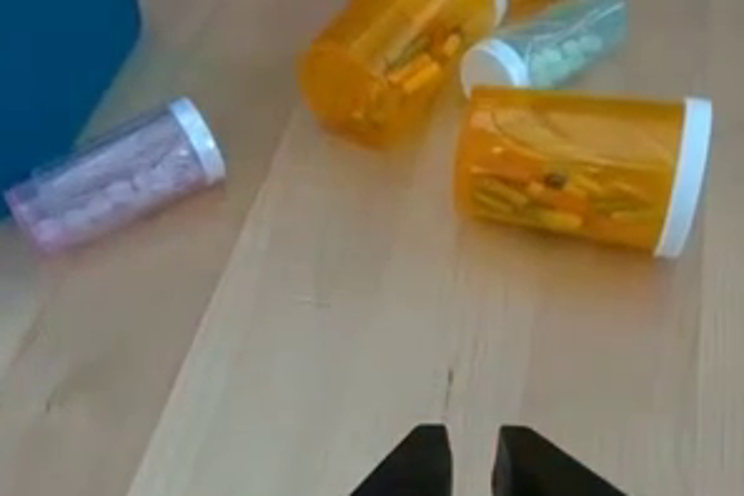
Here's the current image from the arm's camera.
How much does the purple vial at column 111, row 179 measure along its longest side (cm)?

6.2 cm.

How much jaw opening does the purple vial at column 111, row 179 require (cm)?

2.6 cm.

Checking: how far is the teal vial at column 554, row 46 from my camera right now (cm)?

27.4 cm.

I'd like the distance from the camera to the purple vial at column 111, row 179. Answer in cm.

24.3 cm.

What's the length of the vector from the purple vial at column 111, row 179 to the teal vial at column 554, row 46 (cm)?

15.1 cm.

